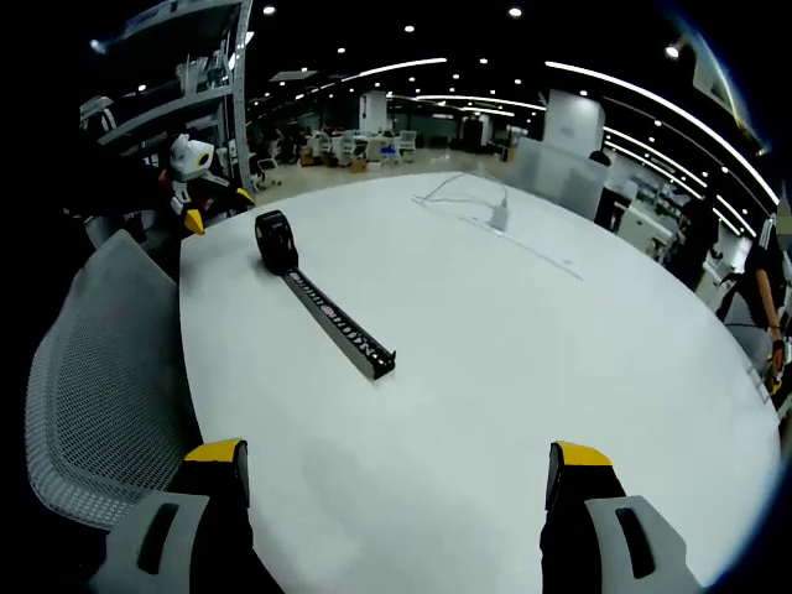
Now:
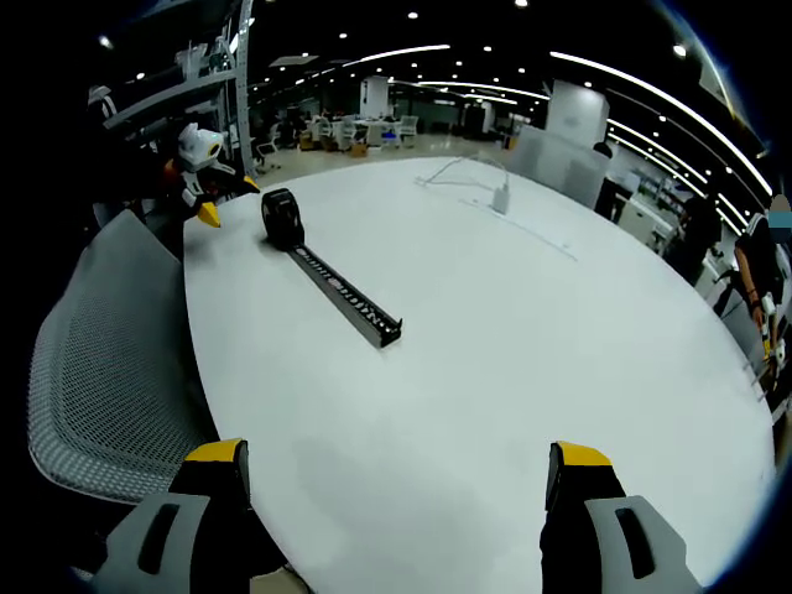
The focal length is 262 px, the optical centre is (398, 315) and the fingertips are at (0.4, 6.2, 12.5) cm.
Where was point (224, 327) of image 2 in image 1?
[217, 353]
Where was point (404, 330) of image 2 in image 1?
[397, 362]
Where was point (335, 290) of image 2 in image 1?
[328, 318]
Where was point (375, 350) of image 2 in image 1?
[368, 383]
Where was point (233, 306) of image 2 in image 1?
[226, 332]
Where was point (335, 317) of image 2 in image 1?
[328, 347]
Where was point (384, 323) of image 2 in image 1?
[377, 354]
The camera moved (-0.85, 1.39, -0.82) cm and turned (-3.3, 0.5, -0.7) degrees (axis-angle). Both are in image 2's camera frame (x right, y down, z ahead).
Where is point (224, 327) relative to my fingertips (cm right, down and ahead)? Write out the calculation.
In image 1: (217, 353)
Lens distortion: too large to triangulate
Estimated depth ~ 25.1 cm
Right of the camera ~ -19.8 cm
Down from the camera ~ 1.3 cm
From the fingertips = (right, down, depth) - fingertips = (-19.8, 1.3, 25.1) - (0.4, 6.2, 12.5) = (-20.2, -4.9, 12.6) cm
Would closing now pinch that exact spot? no
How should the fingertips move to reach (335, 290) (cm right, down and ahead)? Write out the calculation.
In image 1: (328, 318)
Lens distortion: too large to triangulate
Estimated depth ~ 28.9 cm
Right of the camera ~ -7.0 cm
Down from the camera ~ -2.9 cm
From the fingertips = (right, down, depth) - fingertips = (-7.0, -2.9, 28.9) - (0.4, 6.2, 12.5) = (-7.4, -9.1, 16.4) cm
Would closing now pinch that exact spot? no
